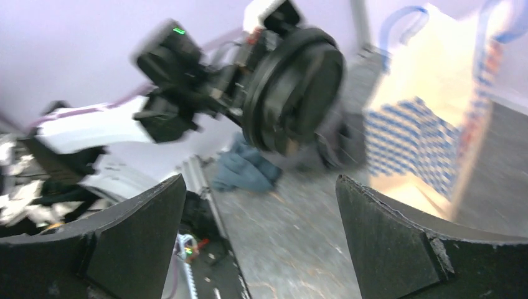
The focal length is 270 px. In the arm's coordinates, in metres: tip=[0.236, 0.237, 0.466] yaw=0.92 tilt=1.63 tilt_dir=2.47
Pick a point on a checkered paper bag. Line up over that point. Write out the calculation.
Checkered paper bag: pixel (428, 110)
Spot straight below the gripper: below the image
Error right in the image ~ 0.163 m
Error up in the image ~ 0.192 m
Image right, in the arm's axes = (cos(yaw), sin(yaw)) = (cos(0.92), sin(0.92)) = (0.606, 0.796)
Image up, in the arm's axes = (-sin(yaw), cos(yaw)) = (-0.796, 0.606)
Move = error right * image right + error up * image up = 0.163 * (0.606, 0.796) + 0.192 * (-0.796, 0.606) = (-0.054, 0.246) m
New position = tip + move = (0.236, 0.237) + (-0.054, 0.246) = (0.182, 0.483) m
Distance to move = sqrt((-0.054)**2 + 0.246**2) = 0.252 m
Lined up already (within 0.02 m)? 0.252 >= 0.02, so no
